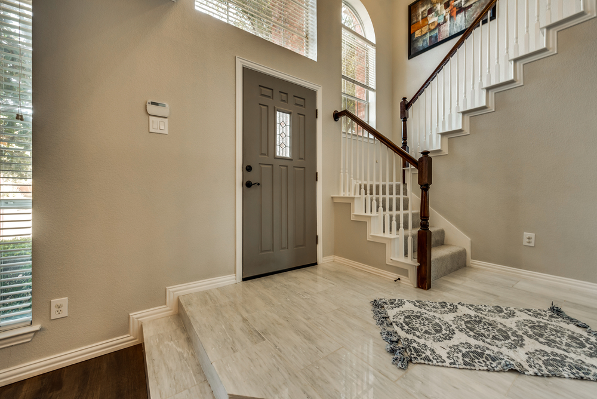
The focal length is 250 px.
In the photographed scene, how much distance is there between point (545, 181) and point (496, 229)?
23.9 inches

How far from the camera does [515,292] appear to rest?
2.00 m

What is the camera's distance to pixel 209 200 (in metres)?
2.06

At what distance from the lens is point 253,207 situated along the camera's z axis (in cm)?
230

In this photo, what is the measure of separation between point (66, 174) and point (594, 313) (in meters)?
3.53

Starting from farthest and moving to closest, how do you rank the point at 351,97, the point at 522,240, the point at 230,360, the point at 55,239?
1. the point at 351,97
2. the point at 522,240
3. the point at 55,239
4. the point at 230,360

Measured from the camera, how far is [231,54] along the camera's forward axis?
7.14 feet

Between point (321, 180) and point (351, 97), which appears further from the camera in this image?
point (351, 97)

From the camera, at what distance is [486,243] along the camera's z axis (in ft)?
8.63

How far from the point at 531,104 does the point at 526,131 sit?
0.81 feet

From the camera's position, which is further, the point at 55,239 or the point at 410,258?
the point at 410,258

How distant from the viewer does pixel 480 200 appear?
267 centimetres

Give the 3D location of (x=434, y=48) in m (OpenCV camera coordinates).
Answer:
(1.90, -2.11, 3.42)

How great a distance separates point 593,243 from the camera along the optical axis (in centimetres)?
204

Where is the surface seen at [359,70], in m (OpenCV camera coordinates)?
(0.89, -1.91, 3.63)

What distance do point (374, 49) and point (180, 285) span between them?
3.97 meters

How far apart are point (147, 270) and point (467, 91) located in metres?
3.60

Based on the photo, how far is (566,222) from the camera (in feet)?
7.08

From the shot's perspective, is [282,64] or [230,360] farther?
[282,64]

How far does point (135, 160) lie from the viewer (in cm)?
172

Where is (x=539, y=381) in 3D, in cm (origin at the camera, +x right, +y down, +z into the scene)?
(104, 78, 106)

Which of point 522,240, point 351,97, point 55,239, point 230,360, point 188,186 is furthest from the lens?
point 351,97

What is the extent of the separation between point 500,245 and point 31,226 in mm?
3783
